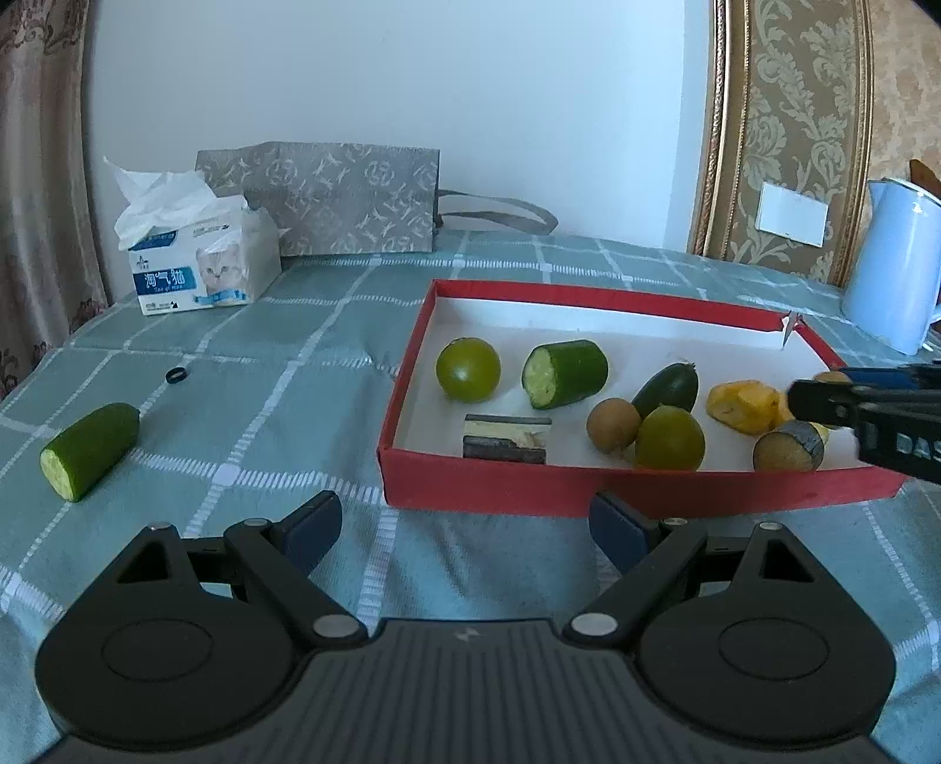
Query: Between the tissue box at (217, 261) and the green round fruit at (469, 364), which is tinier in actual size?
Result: green round fruit
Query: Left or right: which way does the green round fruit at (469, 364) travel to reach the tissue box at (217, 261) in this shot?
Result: left
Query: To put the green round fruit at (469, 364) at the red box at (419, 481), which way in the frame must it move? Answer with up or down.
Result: down
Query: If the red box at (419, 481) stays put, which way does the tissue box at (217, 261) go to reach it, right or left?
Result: right
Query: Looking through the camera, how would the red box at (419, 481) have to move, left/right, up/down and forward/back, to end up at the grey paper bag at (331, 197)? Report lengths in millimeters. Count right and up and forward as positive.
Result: -129, 247, 261
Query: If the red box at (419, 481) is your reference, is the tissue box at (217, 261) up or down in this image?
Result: up
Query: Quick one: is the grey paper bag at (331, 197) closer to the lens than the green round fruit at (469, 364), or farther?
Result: farther
